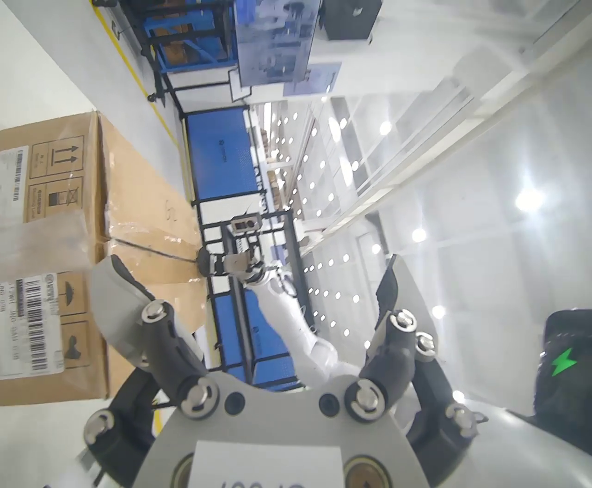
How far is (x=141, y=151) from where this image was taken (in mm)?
2041

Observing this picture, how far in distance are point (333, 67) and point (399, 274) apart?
4.224 metres

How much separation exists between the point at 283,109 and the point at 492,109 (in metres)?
4.034

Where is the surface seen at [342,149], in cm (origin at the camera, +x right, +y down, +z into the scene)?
(136.1, -228.3, 504.7)

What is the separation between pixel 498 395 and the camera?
137.09 inches

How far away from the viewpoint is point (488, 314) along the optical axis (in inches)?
148.00

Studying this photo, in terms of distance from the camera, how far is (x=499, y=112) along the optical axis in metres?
3.668

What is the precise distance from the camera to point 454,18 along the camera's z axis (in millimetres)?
3090

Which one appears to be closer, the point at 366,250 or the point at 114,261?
the point at 114,261

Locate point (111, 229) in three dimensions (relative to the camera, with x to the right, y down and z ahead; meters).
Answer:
(-0.142, -0.015, 0.178)

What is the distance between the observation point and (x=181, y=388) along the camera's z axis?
0.207ft

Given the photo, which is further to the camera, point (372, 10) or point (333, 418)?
point (372, 10)

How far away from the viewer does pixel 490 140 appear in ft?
12.568

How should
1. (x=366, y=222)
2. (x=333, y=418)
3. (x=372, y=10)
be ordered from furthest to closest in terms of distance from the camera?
(x=366, y=222) > (x=372, y=10) > (x=333, y=418)

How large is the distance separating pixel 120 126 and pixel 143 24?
1.186 meters

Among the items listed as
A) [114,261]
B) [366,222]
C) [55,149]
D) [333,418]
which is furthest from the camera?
[366,222]

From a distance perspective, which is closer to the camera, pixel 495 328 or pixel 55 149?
pixel 55 149

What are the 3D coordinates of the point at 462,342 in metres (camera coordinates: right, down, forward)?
(3.468, 1.813, 4.079)

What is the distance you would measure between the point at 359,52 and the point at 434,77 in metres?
1.517

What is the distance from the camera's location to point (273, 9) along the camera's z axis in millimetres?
1891

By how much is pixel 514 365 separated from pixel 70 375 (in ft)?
17.907

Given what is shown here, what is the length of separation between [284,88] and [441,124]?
3.000 metres

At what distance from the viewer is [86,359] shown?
0.496 ft
